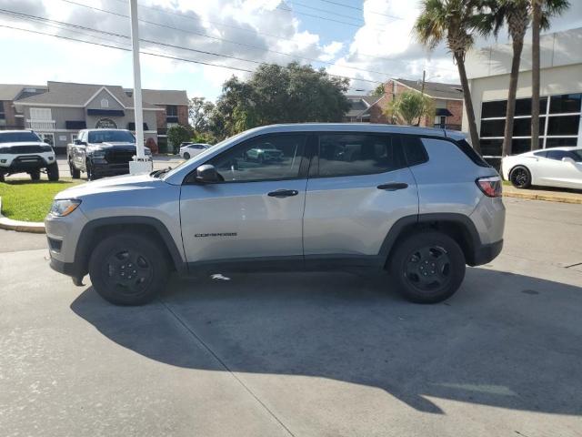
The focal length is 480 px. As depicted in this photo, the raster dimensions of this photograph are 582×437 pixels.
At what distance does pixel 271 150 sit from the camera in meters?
4.78

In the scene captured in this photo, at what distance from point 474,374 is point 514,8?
17.1 metres

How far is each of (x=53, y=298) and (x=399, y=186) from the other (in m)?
3.82

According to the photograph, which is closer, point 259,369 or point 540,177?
point 259,369

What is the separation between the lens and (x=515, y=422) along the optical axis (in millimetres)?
2885

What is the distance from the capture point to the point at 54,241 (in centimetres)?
475

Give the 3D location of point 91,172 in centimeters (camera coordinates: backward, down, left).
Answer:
(-1529, -146, 636)

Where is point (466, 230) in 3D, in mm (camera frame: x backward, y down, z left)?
(-4844, 124, -1776)

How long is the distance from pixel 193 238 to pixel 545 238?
21.2ft

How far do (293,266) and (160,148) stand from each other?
57854 mm

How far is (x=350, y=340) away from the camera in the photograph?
402 centimetres

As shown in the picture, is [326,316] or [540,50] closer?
[326,316]

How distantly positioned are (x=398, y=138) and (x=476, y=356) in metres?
2.24

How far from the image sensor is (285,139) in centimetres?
480

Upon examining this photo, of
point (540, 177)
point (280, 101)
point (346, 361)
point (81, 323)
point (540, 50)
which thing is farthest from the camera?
point (280, 101)

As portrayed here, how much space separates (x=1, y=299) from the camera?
201 inches

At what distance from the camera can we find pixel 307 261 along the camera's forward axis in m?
4.77

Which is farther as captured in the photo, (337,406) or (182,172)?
(182,172)

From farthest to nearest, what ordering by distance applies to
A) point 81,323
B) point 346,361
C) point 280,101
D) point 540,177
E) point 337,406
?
point 280,101 > point 540,177 > point 81,323 > point 346,361 > point 337,406

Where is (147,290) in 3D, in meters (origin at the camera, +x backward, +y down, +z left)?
(-4.77, 0.72, 1.42)

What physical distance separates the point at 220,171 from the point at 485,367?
287 centimetres

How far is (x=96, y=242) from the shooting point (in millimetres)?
4785

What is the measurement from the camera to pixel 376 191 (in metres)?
4.69
